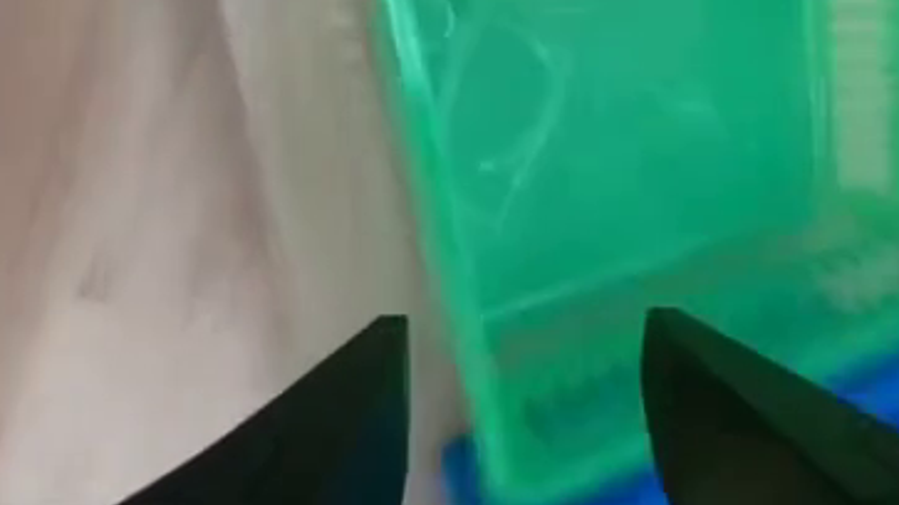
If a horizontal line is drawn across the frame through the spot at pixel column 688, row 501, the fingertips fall above it.
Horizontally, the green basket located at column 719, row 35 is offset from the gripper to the right.
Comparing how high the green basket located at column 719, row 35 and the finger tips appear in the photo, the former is higher.
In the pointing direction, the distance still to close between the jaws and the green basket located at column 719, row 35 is 144 mm.
